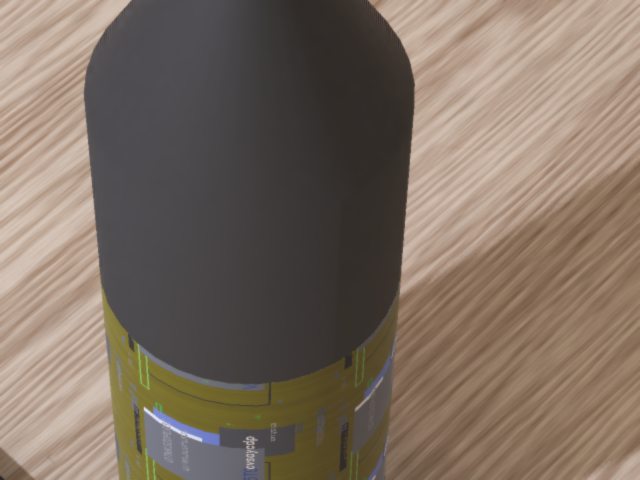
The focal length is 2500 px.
Distance of pixel (173,114) from the lens?
A: 39 in
B: 16 in
C: 10 in
D: 25 in
Answer: D
How far from the camera would you say pixel (179,394) is?
A: 28 in
B: 59 in
C: 123 in
Answer: A
Pixel (244,406): less than 40 in from camera?
A: No
B: Yes
Answer: B
Need depth of pixel (212,259) from the camera.
A: 26 in
B: 15 in
Answer: A
Can you tell if pixel (322,7) is closer to the camera than pixel (373,462)?
A: Yes
B: No
Answer: A
